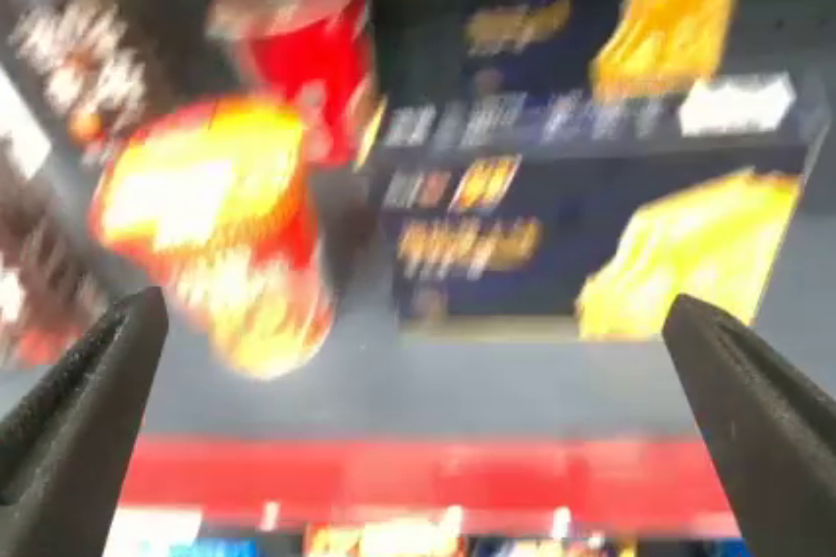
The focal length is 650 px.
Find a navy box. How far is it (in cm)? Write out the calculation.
Position in the image: (572, 206)
Opposite edges: (384, 229), (797, 199)
Apparent size = √((797 − 384)² + (229 − 199)²) = 414 px
Physical size ≈ 15.3 cm
Distance from the camera = focal length × physical size / apparent size = 650 × 15.3 / 414 = 24.0 cm
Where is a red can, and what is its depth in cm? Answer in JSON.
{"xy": [293, 30], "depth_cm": 34.7}
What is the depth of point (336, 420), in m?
0.299
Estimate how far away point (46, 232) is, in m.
0.315
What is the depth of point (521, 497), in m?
0.283
